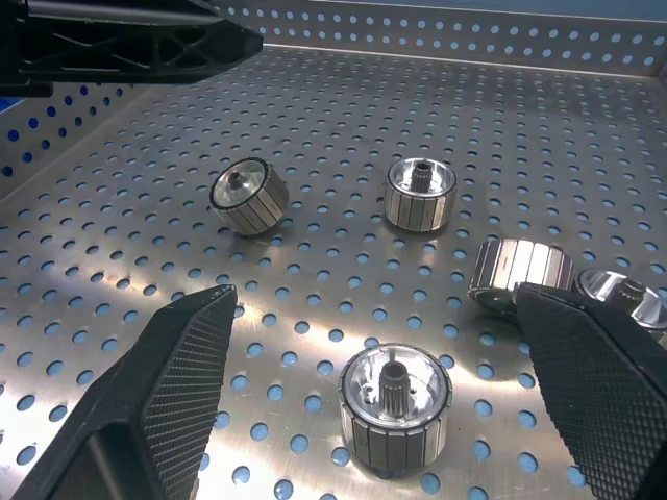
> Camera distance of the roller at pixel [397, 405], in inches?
5.2
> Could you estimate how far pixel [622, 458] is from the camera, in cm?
6.4
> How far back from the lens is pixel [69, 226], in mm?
251
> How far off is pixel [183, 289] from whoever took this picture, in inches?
8.4
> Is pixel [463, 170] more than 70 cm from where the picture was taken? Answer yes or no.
no
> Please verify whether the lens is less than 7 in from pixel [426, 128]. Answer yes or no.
no
